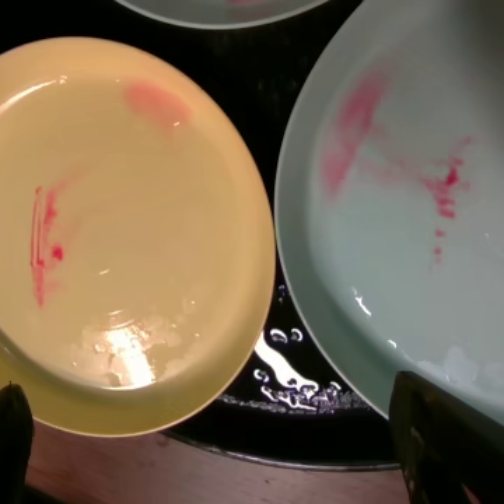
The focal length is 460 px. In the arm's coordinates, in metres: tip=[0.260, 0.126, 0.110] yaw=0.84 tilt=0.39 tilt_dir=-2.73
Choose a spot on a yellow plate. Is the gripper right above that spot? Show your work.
Yellow plate: at (90, 223)
Going straight down, the gripper lands at: (283, 278)
Error right in the image ≈ -0.096 m
Error up in the image ≈ 0.012 m
Image right, in the arm's axes = (cos(yaw), sin(yaw)) = (cos(0.84), sin(0.84)) = (0.667, 0.745)
Image up, in the arm's axes = (-sin(yaw), cos(yaw)) = (-0.745, 0.667)
Move = error right * image right + error up * image up = -0.096 * (0.667, 0.745) + 0.012 * (-0.745, 0.667) = (-0.073, -0.064) m
Target = tip + move = (0.260, 0.126) + (-0.073, -0.064) = (0.187, 0.062) m
Length of the move = sqrt((-0.073)^2 + (-0.064)^2) = 0.097 m
Lined up (within 0.02 m)? 0.097 >= 0.02, so no
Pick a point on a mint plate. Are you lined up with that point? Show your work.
Mint plate: at (482, 210)
Going straight down, the gripper lands at: (283, 278)
Error right in the image ≈ 0.067 m
Error up in the image ≈ 0.030 m
Image right, in the arm's axes = (cos(yaw), sin(yaw)) = (cos(0.84), sin(0.84)) = (0.667, 0.745)
Image up, in the arm's axes = (-sin(yaw), cos(yaw)) = (-0.745, 0.667)
Move = error right * image right + error up * image up = 0.067 * (0.667, 0.745) + 0.030 * (-0.745, 0.667) = (0.022, 0.070) m
Target = tip + move = (0.260, 0.126) + (0.022, 0.070) = (0.282, 0.196) m
Length of the move = sqrt(0.022^2 + 0.070^2) = 0.073 m
Lined up (within 0.02 m)? 0.073 >= 0.02, so no
